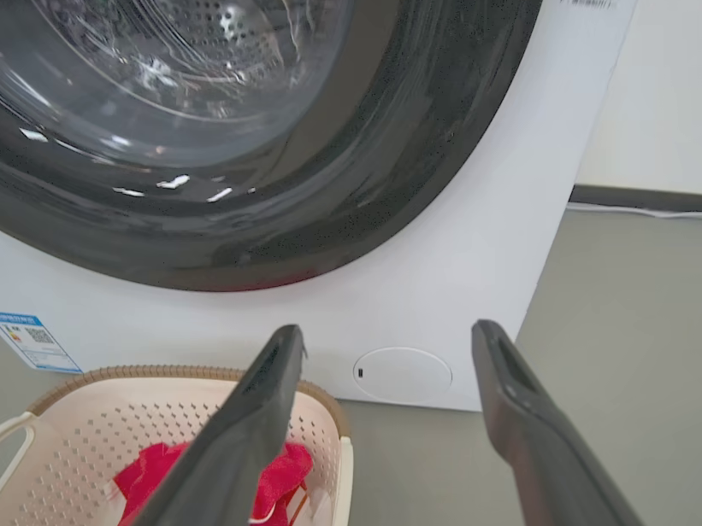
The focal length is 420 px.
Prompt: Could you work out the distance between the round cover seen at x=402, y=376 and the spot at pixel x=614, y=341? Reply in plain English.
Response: Approximately 13.7 inches.

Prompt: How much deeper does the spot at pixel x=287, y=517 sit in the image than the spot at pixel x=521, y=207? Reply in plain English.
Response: Around 2.4 inches, I think.

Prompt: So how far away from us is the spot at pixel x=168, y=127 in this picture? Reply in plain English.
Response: Around 13.4 inches.

